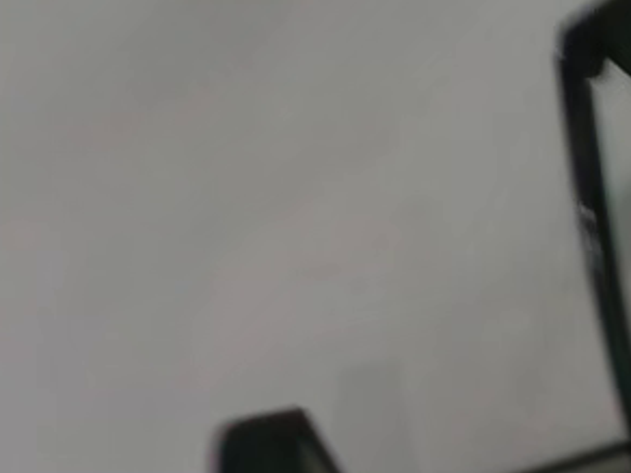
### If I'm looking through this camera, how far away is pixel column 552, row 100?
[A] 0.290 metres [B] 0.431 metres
[A]

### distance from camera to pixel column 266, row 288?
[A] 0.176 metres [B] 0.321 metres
[B]

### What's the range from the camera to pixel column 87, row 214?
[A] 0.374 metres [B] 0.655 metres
[A]

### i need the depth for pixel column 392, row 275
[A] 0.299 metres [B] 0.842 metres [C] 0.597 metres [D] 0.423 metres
[A]

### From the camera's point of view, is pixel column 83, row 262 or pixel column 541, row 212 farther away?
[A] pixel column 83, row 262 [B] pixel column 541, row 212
[A]

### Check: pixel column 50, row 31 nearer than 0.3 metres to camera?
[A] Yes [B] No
[B]

